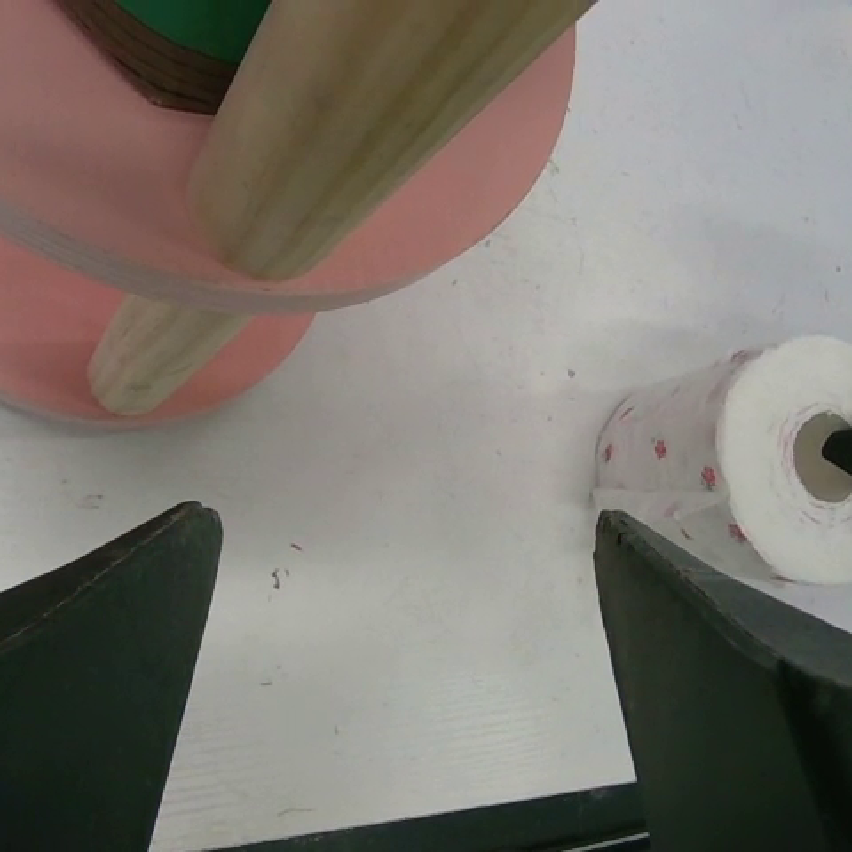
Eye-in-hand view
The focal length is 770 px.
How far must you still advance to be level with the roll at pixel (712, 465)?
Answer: Approximately 4.8 in.
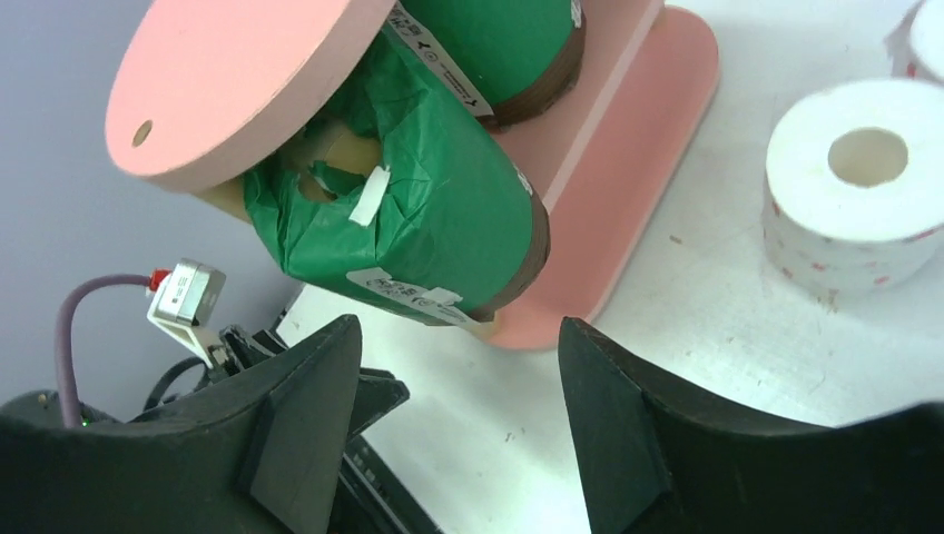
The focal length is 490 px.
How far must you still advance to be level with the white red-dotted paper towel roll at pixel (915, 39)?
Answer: Approximately 8.5 in.
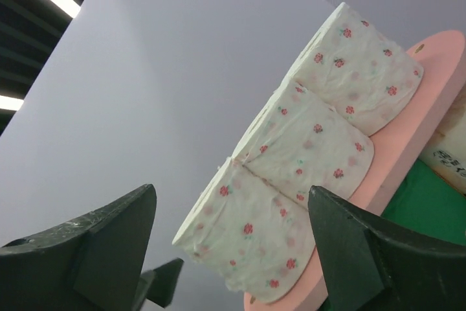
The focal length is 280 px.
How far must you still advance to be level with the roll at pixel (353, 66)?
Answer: Approximately 6.8 in.
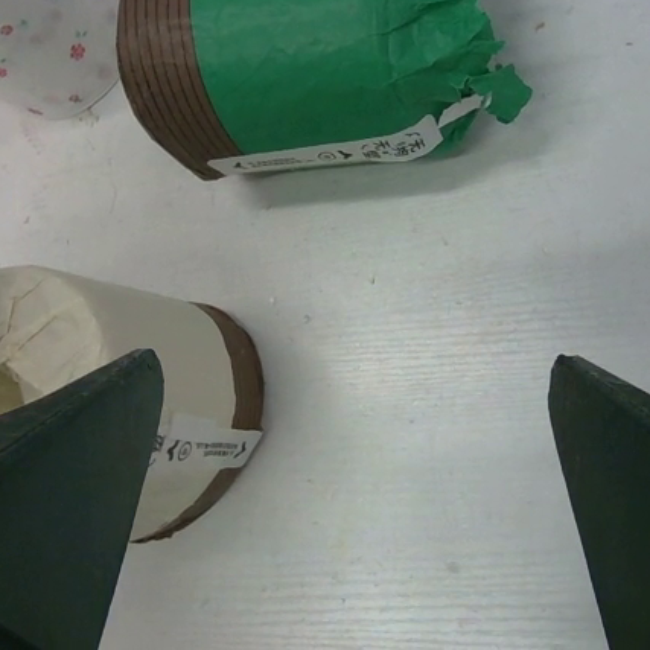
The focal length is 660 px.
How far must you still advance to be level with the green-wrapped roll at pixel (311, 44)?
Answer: Approximately 5.7 in.
